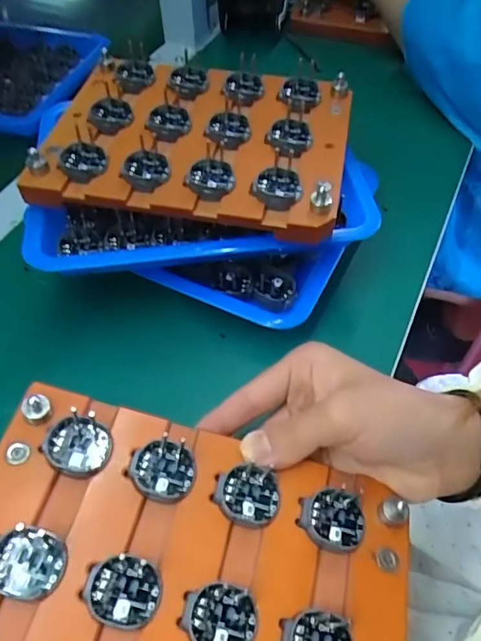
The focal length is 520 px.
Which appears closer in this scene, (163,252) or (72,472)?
(72,472)

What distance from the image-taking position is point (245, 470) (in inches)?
9.40

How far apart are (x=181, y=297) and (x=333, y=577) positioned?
0.181 m

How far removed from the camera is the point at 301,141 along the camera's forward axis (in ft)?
1.063

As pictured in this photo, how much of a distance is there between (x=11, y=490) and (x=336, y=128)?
281 millimetres

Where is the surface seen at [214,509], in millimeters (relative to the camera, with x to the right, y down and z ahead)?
(-12, 84, 231)

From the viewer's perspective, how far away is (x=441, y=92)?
0.448 m

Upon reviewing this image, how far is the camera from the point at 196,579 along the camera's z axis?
0.214 metres

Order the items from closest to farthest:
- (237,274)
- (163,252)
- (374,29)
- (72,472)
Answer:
(72,472) → (163,252) → (237,274) → (374,29)

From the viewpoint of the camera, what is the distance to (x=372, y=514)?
0.789 feet

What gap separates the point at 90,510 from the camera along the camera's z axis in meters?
0.222

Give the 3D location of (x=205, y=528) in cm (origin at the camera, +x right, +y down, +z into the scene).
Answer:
(-1.5, 9.1, 22.6)

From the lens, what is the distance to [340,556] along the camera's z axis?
0.227 meters

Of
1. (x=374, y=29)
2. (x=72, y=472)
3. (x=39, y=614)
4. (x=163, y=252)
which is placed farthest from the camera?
(x=374, y=29)

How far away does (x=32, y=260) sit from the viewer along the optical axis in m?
0.299

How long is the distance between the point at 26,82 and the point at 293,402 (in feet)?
1.395

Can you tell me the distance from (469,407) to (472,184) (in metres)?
0.449

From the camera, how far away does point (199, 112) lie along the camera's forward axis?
342 mm

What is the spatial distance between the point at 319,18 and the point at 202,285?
0.396 metres

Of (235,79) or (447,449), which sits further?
(235,79)

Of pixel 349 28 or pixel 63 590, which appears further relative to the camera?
pixel 349 28

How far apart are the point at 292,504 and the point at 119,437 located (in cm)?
8.6

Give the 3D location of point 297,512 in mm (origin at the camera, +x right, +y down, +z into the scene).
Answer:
(26, 88, 235)
